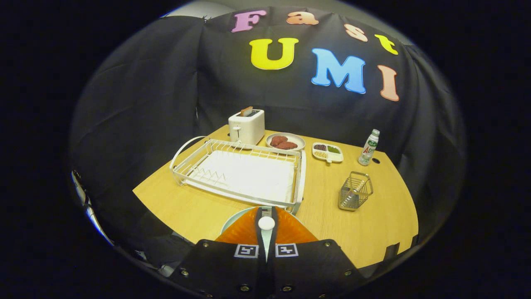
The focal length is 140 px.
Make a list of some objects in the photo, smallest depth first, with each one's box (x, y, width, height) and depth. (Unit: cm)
1. metal wire basket: [338, 171, 35, 40]; 37.0 cm
2. white dish rack: [170, 136, 136, 79]; 47.6 cm
3. white green bottle: [358, 129, 22, 37]; 50.7 cm
4. colorful foam letter: [311, 48, 55, 46]; 51.6 cm
5. white toaster: [228, 109, 37, 36]; 57.3 cm
6. white divided food tray: [312, 142, 31, 21]; 61.4 cm
7. reddish-brown food piece: [275, 141, 22, 9]; 66.1 cm
8. reddish-brown food piece: [270, 135, 17, 12]; 70.0 cm
9. white round plate: [266, 132, 39, 19]; 74.1 cm

